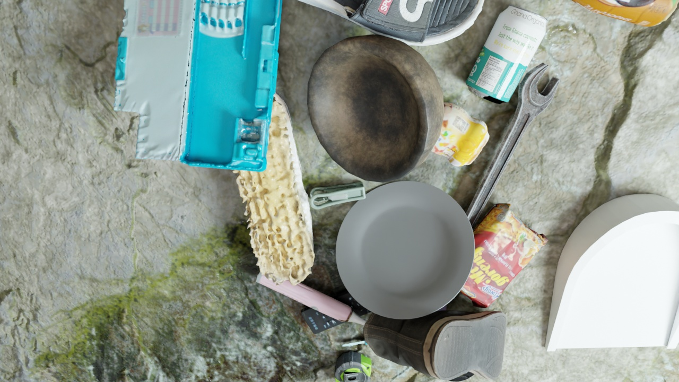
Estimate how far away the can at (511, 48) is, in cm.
55.6
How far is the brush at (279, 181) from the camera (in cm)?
63.2
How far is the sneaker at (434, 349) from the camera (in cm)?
66.5
